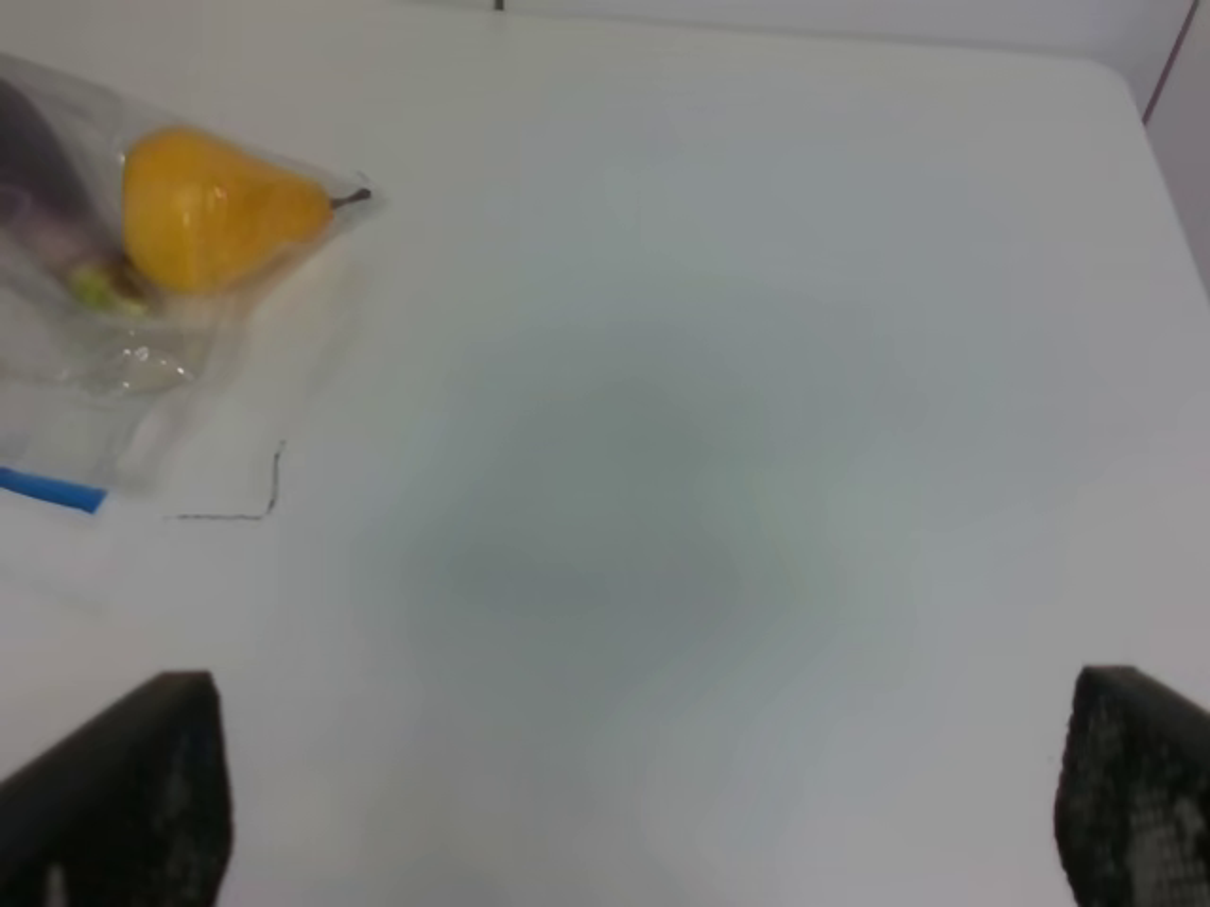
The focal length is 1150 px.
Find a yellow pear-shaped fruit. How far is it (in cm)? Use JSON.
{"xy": [208, 203], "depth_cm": 50.6}
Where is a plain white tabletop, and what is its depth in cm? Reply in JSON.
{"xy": [755, 473], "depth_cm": 48.9}
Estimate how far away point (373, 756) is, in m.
0.40
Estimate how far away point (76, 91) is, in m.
0.64
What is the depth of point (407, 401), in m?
0.51
